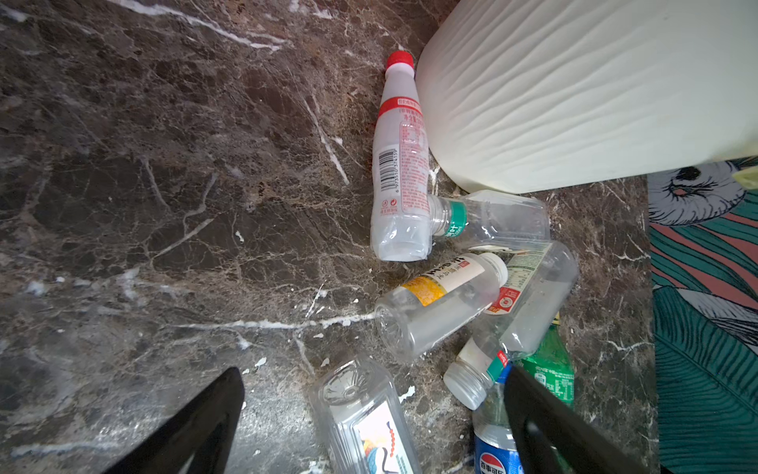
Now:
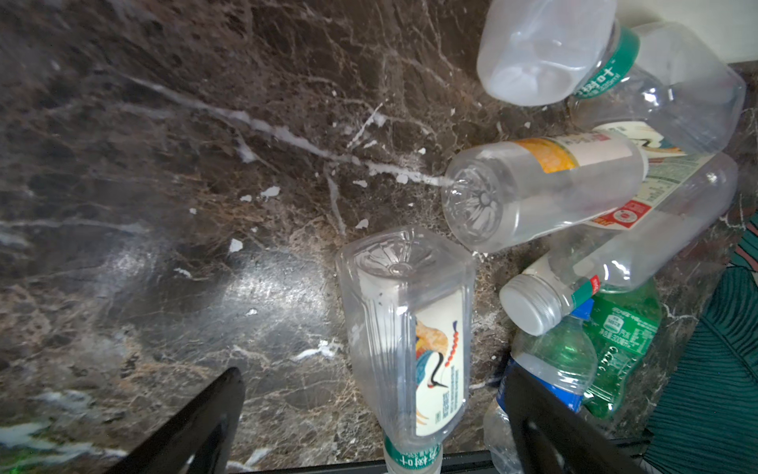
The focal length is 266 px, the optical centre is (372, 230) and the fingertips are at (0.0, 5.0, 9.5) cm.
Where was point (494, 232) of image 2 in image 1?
[406, 348]
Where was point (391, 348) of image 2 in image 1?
[348, 454]
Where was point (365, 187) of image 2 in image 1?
[322, 337]
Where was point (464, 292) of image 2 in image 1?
[388, 399]
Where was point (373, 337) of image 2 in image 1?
[338, 450]
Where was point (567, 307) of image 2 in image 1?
[487, 381]
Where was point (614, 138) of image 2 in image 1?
[473, 261]
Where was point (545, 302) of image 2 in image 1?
[469, 382]
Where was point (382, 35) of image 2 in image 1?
[315, 248]
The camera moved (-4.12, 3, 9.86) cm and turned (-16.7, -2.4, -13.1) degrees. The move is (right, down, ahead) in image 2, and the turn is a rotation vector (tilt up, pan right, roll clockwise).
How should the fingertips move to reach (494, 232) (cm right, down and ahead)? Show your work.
In image 1: (406, 348)
Lens distortion: small
Corrected for the turn = (406, 348) rotated by (16.7, 2.4, 13.1) degrees = (397, 270)
Parallax in x = 397 − 494 = -97 px
Pixels from centre = 397 − 372 = 25 px
Depth = (focal length × move right − pixels from centre × move ahead) ÷ parallax = (266 × (-4.12) − 25 × 9.86) ÷ (-97) = (-1095.92 − 246.5) ÷ (-97) = -1342.42 ÷ (-97) = 13.8 cm
Right of the camera = (x − centre x) × depth ÷ focal length = (494 − 372) × 13.8 ÷ 266 = 6.3 cm
Down from the camera = (y − centre y) × depth ÷ focal length = (232 − 230) × 13.8 ÷ 266 = 0.1 cm
From the fingertips = (right, down, depth) − fingertips = (6.3, 0.1, 13.8) − (0.0, 5.0, 9.5) = (6.3, -4.9, 4.3) cm
Between the fingers? no
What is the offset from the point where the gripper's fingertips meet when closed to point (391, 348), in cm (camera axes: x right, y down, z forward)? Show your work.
In image 1: (348, 454)
Lens distortion: small
Corrected for the turn = (348, 454) rotated by (16.7, 2.4, 13.1) degrees = (328, 337)
Parallax in x = 328 − 391 = -63 px
Pixels from centre = 328 − 372 = -44 px
Depth = (focal length × move right − pixels from centre × move ahead) ÷ parallax = (266 × (-4.12) − (-44) × 9.86) ÷ (-63) = (-1095.92 − (-433.84)) ÷ (-63) = -662.08 ÷ (-63) = 10.5 cm
Right of the camera ≈ 0.8 cm
Down from the camera ≈ 4.4 cm
From the fingertips = (right, down, depth) − fingertips = (0.8, 4.4, 10.5) − (0.0, 5.0, 9.5) = (0.8, -0.6, 1.0) cm
Between the fingers? maybe
